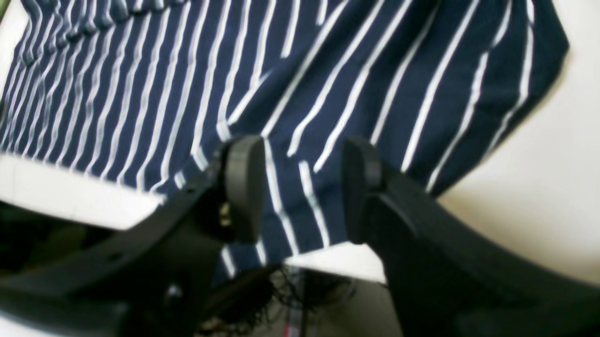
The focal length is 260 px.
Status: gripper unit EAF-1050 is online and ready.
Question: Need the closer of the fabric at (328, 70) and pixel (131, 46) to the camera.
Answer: the fabric at (328, 70)

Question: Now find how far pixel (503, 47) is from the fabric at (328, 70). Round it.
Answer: around 12 centimeters

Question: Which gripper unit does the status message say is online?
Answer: Unit EAF-1050

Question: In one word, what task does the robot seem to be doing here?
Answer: Folding

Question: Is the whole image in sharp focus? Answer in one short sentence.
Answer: No, the gripper and the area below the table edge look blurry, while the middle of the picture is clearer.

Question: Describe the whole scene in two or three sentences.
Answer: A navy cloth with white stripes is spread over a pale surface, with part of it near the surface's edge. Two dark gripper fingers reach in from the bottom of the view. Below the edge, the background is dark and blurry.

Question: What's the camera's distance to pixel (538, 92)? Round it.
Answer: around 17 centimeters

